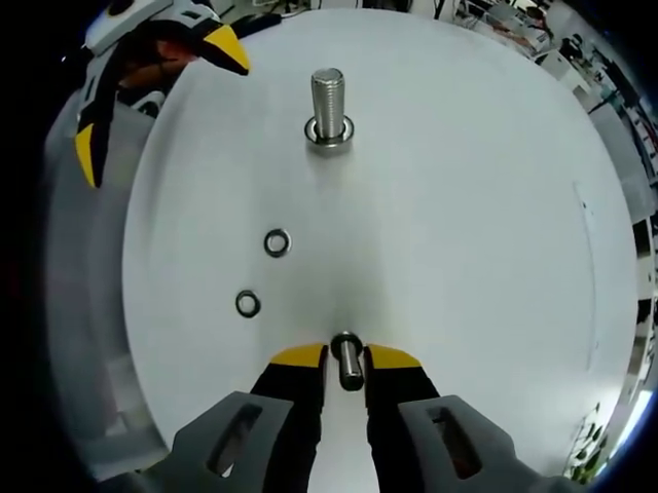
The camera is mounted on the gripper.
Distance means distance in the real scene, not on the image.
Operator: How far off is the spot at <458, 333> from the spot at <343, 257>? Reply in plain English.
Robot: Between the spot at <343, 257> and the spot at <458, 333>, the distance is 0.099 metres.
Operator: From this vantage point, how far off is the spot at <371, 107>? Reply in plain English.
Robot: The distance between the lens and the spot at <371, 107> is 0.164 metres.
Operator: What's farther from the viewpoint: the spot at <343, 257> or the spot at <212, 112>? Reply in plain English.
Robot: Of the pair the spot at <343, 257> and the spot at <212, 112>, the one farther out is the spot at <212, 112>.
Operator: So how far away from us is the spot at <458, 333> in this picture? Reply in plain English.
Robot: The spot at <458, 333> is at a depth of 0.131 metres.
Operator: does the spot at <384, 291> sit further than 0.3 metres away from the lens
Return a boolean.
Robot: false
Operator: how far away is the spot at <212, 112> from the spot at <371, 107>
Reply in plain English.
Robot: The straight-line distance between the spot at <371, 107> and the spot at <212, 112> is 0.165 metres.
